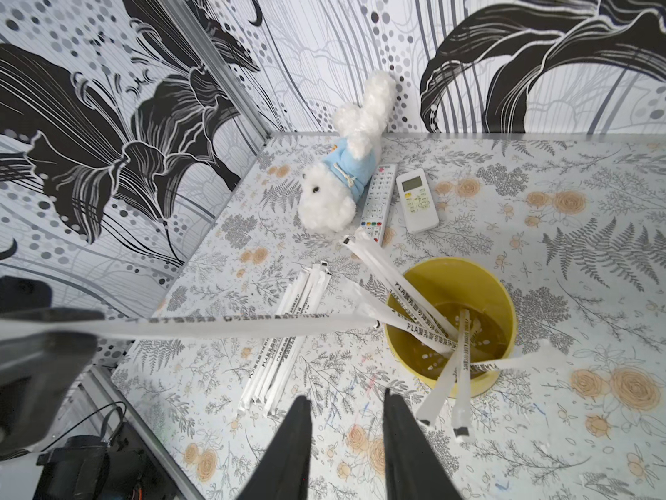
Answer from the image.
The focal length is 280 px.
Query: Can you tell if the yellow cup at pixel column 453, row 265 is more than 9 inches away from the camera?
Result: Yes
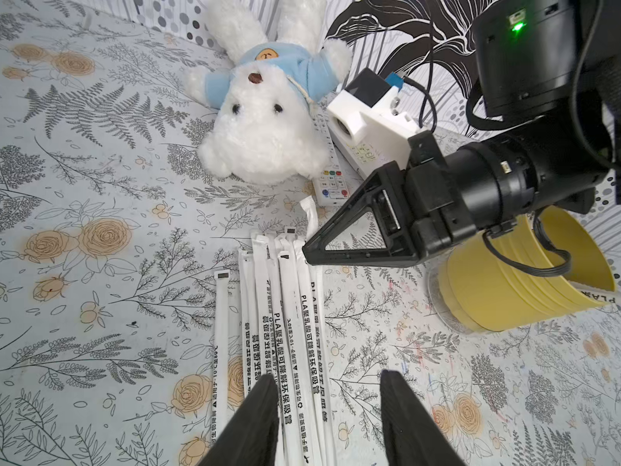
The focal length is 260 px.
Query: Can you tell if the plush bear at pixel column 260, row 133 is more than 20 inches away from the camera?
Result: No
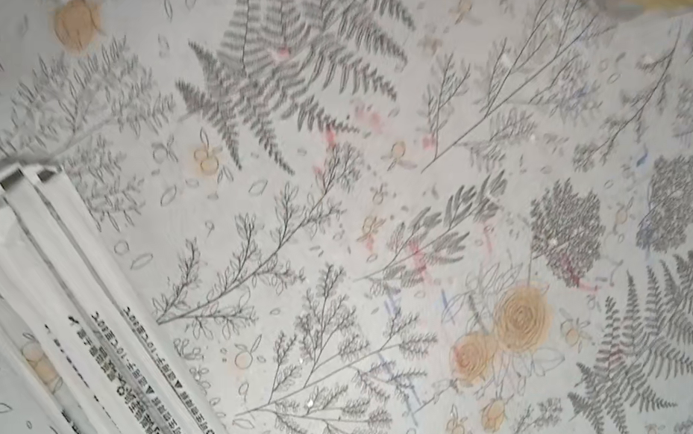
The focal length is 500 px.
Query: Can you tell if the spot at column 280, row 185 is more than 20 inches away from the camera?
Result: No
